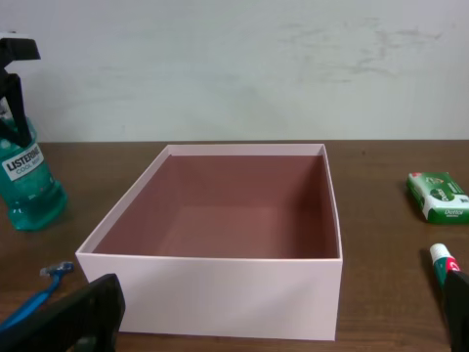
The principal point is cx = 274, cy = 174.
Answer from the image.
<question>Could you work out the 3D offset from the gripper's fingertips to the teal mouthwash bottle? Three numbers please, in inches, along the camera axes: x right, y down, z forward.</question>
<answer>[-11.9, -1.8, 10.6]</answer>
